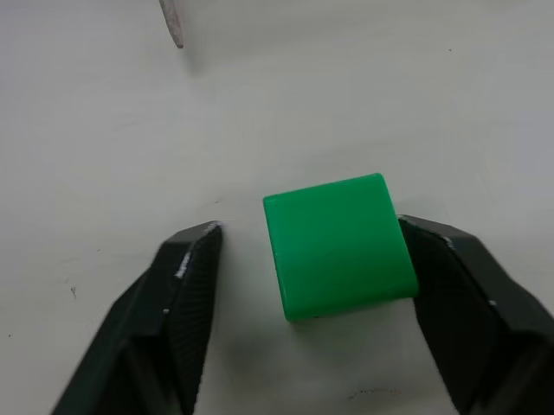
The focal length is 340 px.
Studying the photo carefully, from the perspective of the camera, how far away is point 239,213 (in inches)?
4.09

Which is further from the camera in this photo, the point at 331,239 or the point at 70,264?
the point at 70,264

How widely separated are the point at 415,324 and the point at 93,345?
0.245 feet

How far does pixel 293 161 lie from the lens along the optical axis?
0.357 ft

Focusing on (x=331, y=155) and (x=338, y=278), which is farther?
(x=331, y=155)

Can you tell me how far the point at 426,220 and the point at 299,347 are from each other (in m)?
0.049

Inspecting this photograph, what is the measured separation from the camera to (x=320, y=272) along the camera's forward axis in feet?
0.252

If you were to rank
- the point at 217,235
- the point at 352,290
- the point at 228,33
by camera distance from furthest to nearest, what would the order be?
1. the point at 228,33
2. the point at 217,235
3. the point at 352,290

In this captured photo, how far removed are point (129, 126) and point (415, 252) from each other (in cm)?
10.0

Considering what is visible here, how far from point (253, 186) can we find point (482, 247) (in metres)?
0.064

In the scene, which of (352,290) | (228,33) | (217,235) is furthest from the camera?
(228,33)

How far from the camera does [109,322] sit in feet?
0.215

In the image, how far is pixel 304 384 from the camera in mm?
86

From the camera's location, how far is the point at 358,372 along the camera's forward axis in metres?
0.086

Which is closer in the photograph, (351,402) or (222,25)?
(351,402)

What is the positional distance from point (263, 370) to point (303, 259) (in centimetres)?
3.3

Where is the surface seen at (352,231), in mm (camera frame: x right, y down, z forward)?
(18, 6, 80)

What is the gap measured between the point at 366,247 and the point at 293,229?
0.017 metres

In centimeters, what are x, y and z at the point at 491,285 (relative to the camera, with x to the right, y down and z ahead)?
(4.0, 1.5, 6.3)

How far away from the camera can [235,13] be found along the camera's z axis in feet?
0.419

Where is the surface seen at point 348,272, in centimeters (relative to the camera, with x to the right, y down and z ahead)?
(1.6, 1.5, 7.6)

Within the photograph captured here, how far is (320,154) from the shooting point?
0.357ft

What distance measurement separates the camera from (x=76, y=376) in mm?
61
